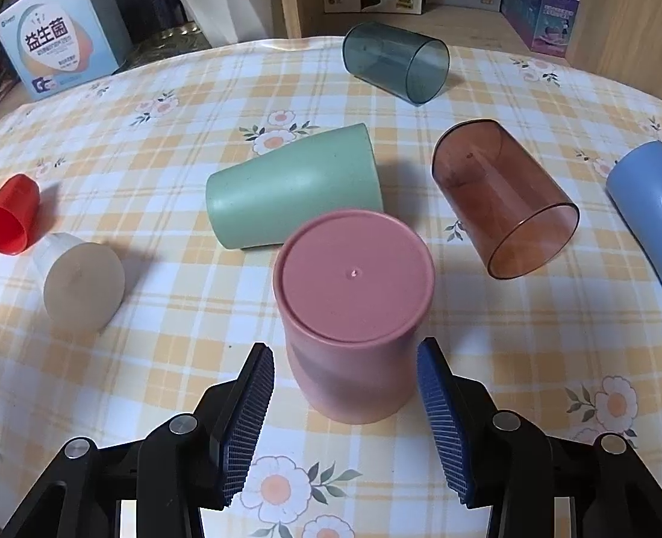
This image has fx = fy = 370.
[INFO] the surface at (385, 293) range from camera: 4.6 inches.
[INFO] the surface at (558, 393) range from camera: 7.2 inches.
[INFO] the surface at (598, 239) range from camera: 9.4 inches.
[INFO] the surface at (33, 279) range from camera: 10.3 inches.
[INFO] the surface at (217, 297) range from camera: 9.4 inches.
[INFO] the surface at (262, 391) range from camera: 4.1 inches.
